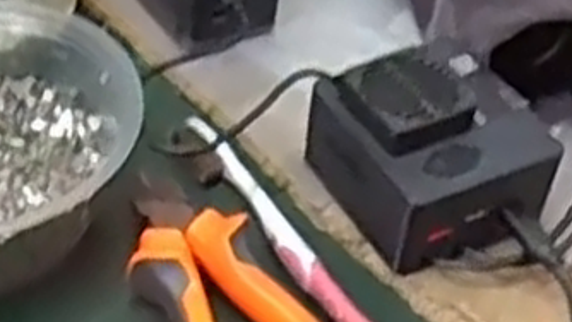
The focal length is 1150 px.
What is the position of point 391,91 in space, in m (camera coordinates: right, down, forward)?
(0.040, -0.027, 0.453)

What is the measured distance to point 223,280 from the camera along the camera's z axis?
0.433 metres

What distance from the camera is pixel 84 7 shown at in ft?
1.851

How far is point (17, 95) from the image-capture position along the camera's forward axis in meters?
0.485

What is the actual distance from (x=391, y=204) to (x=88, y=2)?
20.6 cm

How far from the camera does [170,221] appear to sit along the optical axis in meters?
0.454

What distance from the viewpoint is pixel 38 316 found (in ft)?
1.483

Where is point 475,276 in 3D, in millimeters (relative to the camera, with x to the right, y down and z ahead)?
(74, 46, 463)

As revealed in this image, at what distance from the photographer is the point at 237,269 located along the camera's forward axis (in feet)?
1.420

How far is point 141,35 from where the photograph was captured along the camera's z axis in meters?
0.555

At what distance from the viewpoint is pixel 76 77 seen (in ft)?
1.588

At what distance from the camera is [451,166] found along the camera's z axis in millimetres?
447

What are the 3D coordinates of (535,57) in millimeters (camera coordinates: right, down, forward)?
(104, -43, 500)

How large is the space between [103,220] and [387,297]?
0.385 ft
